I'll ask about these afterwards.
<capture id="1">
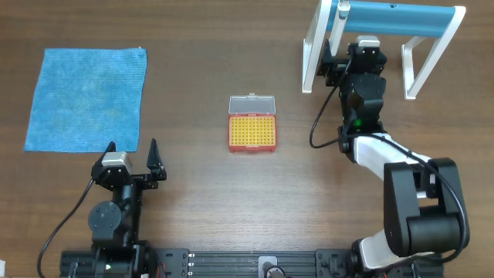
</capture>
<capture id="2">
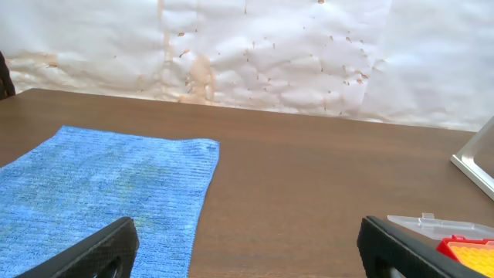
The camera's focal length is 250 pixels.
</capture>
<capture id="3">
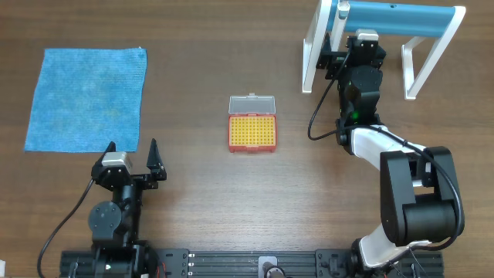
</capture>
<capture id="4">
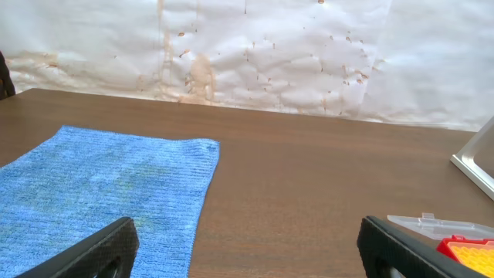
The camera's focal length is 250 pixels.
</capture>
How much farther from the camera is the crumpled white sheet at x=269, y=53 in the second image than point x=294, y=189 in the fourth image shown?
18.8 centimeters
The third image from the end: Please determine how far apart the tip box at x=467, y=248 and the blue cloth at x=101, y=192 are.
around 41.5 centimeters
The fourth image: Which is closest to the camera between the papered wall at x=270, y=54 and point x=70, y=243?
point x=70, y=243
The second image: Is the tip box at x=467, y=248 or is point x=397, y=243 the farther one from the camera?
the tip box at x=467, y=248
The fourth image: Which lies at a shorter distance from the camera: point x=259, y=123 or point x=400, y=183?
point x=400, y=183
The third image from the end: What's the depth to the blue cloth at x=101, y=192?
around 33.4 centimeters
